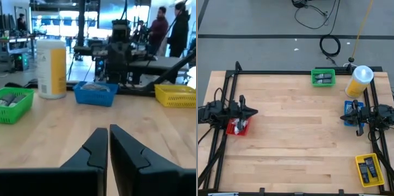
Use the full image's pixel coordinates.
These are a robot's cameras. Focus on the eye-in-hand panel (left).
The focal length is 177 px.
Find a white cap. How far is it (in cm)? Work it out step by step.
Position in the image: (50, 44)
Edges: (36, 44), (65, 44)
Apparent size = 65 - 36 = 29 px
True size ≈ 9.4 cm
Depth = focal length * true size / apparent size = 177 * 9.4 / 29 = 57.4 cm
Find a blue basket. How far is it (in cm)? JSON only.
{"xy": [96, 93], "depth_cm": 59.6}
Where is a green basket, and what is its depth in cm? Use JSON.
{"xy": [6, 100], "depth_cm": 52.9}
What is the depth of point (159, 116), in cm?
54.2
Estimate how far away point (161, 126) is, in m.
0.49
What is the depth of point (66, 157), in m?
0.36
